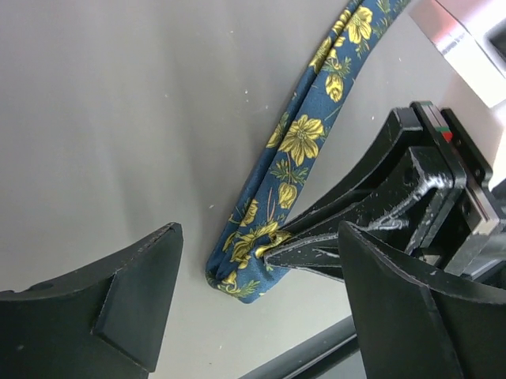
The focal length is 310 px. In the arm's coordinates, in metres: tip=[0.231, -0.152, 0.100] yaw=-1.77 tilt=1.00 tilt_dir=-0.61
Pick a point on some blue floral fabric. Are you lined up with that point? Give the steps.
Blue floral fabric: pixel (236, 270)
Going straight down, the gripper lands at: (196, 217)
Offset right in the picture ≈ 0.024 m
Offset up in the picture ≈ -0.039 m
Picture right, in the arm's axes = (cos(yaw), sin(yaw)) = (cos(-1.77), sin(-1.77)) = (-0.198, -0.980)
Picture up, in the arm's axes = (-sin(yaw), cos(yaw)) = (0.980, -0.198)
Move = offset right * picture right + offset up * picture up = 0.024 * (-0.198, -0.980) + (-0.039) * (0.980, -0.198) = (-0.043, -0.016) m
Goal = tip + move = (0.231, -0.152) + (-0.043, -0.016) = (0.188, -0.168) m
Length of the move = sqrt((-0.043)^2 + (-0.016)^2) = 0.046 m
Lined up (within 0.02 m)? 0.046 >= 0.02, so no
